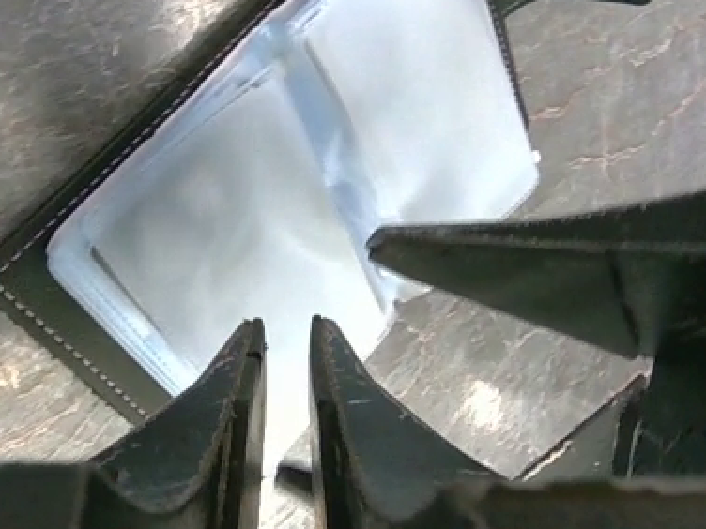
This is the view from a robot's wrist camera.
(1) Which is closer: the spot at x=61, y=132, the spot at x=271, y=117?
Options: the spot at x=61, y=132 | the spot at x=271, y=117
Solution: the spot at x=61, y=132
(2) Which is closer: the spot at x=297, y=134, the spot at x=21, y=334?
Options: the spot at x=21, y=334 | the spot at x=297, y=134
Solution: the spot at x=21, y=334
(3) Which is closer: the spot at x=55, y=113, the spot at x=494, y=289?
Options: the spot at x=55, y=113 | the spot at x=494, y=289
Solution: the spot at x=55, y=113
